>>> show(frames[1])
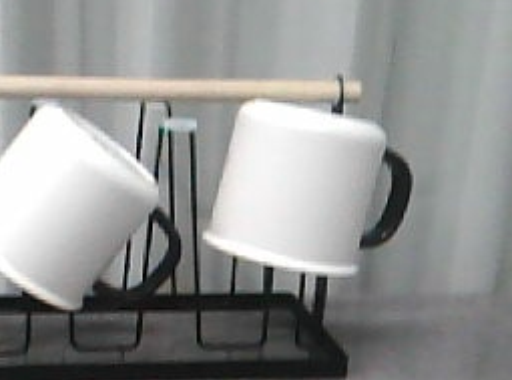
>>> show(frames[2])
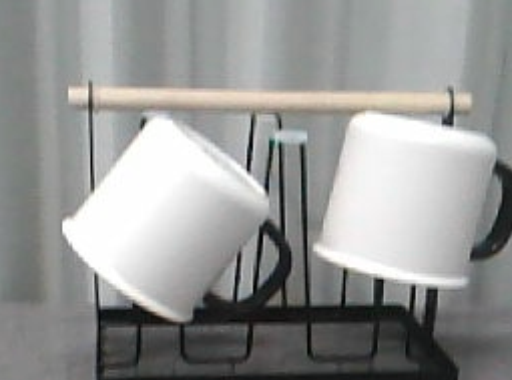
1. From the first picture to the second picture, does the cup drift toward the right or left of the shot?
Right.
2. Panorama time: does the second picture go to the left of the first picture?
Yes.
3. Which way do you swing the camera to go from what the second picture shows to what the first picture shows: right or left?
Right.
